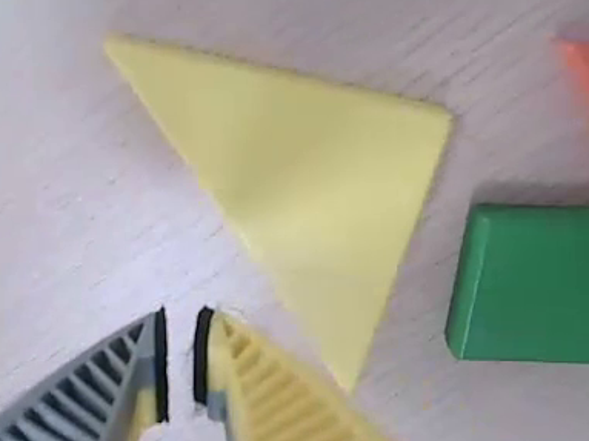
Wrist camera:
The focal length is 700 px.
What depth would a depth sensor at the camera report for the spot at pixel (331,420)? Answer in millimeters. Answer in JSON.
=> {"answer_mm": 102}
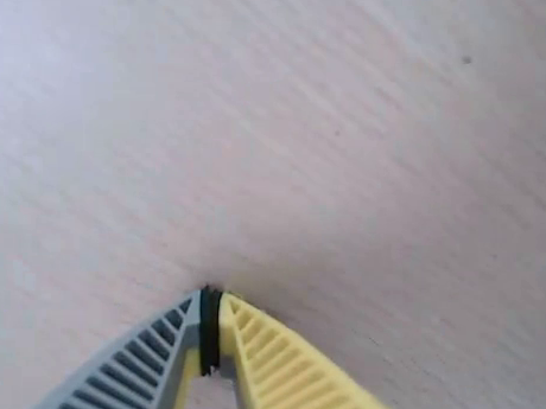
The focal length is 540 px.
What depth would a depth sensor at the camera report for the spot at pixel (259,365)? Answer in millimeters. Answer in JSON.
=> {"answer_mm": 98}
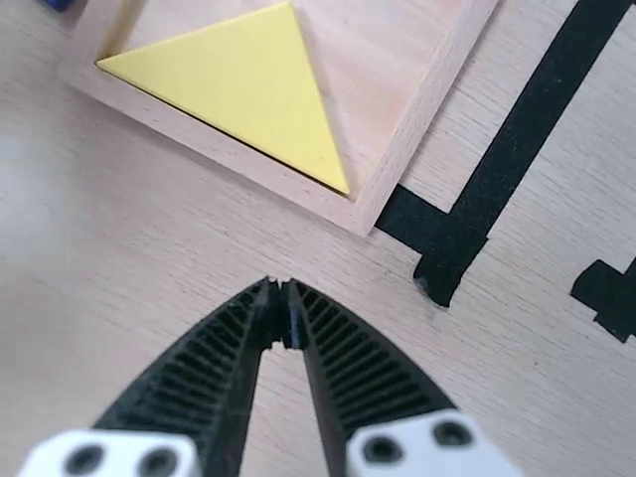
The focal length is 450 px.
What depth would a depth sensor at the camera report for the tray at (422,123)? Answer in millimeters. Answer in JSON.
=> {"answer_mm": 168}
